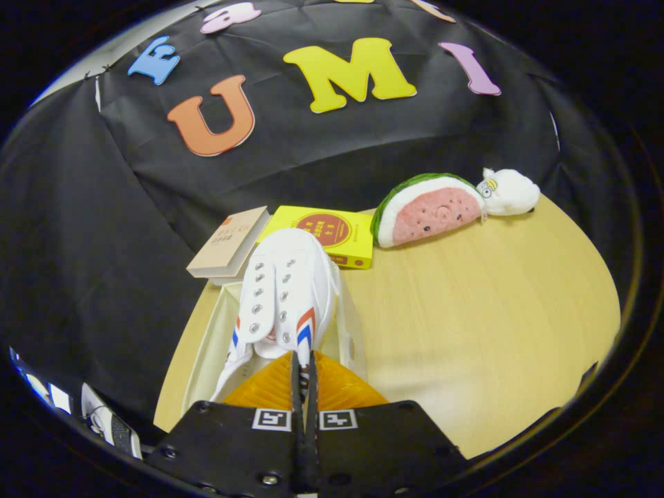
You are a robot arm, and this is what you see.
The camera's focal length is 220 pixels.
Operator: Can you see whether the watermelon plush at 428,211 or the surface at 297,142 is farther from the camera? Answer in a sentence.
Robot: Comparing the watermelon plush at 428,211 with the surface at 297,142, the object at greater depth is the surface at 297,142.
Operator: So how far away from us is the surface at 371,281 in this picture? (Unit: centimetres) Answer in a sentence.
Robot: The camera sees the surface at 371,281 at a depth of 45.1 centimeters.
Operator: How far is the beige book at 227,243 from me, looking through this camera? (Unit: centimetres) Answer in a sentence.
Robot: The depth at the beige book at 227,243 is 52.4 centimeters.
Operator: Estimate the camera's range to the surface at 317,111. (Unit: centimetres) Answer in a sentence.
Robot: As far as I can tell, the surface at 317,111 is 57.0 centimeters from the camera.
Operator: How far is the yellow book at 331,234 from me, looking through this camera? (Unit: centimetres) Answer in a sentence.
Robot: Relative to the camera, the yellow book at 331,234 sits at a depth of 51.1 centimeters.
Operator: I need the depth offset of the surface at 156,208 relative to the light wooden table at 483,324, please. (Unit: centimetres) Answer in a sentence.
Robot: The front-to-back separation from the light wooden table at 483,324 back to the surface at 156,208 is 41.2 centimeters.
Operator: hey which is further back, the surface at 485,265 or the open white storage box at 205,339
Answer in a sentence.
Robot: Between the surface at 485,265 and the open white storage box at 205,339, the more distant from the lens is the surface at 485,265.
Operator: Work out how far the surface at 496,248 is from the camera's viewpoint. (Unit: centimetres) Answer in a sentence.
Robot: The camera's distance to the surface at 496,248 comes out to 40.7 centimeters.
